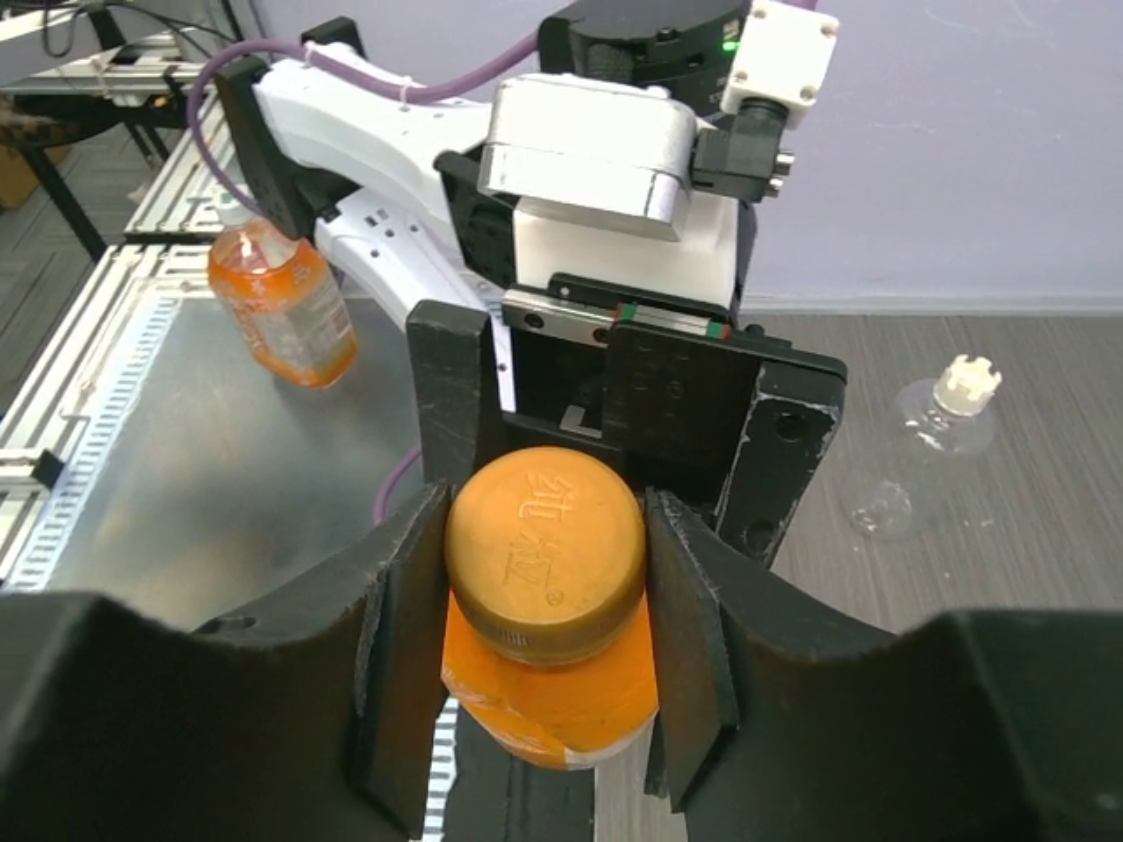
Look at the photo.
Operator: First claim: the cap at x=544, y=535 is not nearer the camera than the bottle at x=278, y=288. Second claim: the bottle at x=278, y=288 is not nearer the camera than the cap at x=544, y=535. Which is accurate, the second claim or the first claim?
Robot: the second claim
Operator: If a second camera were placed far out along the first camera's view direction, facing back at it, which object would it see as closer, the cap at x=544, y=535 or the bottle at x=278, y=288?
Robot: the bottle
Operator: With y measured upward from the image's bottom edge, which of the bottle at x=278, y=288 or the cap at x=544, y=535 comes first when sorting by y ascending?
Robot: the cap
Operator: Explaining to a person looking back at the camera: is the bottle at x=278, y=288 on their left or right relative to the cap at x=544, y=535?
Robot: right
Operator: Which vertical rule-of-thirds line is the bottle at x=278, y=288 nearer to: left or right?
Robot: left
